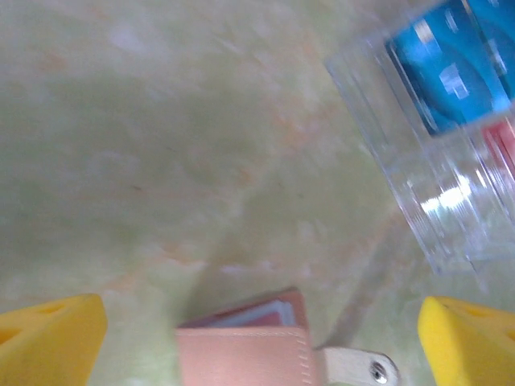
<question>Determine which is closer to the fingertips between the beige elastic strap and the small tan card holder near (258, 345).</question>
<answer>small tan card holder</answer>
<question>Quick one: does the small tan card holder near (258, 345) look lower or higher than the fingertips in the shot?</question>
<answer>lower</answer>
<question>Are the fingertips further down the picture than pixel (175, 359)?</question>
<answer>no</answer>
